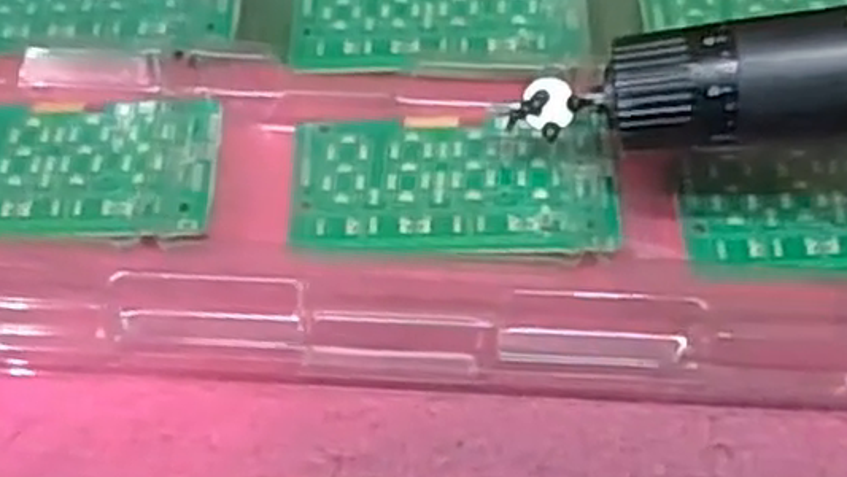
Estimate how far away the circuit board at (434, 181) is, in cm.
31.6
